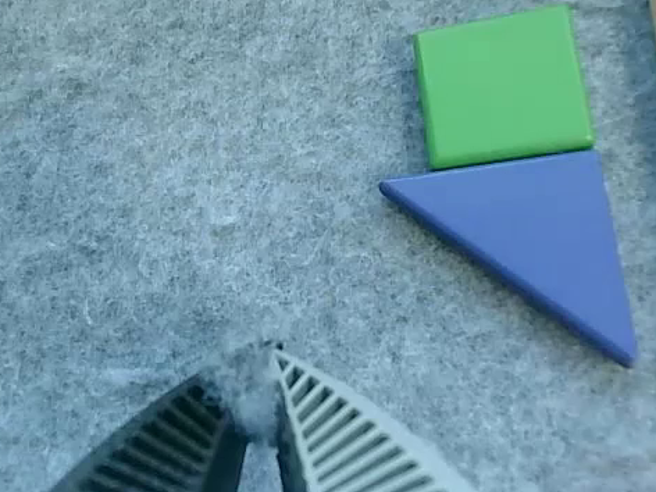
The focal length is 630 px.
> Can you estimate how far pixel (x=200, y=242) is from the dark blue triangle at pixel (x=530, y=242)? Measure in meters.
0.079
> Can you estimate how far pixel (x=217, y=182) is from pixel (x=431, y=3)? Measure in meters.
0.071
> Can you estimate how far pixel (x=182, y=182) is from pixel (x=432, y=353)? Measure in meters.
0.078
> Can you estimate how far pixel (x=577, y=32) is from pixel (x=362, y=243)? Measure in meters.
0.071
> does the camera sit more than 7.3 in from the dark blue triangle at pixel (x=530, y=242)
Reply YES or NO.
NO
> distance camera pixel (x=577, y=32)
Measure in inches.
6.1
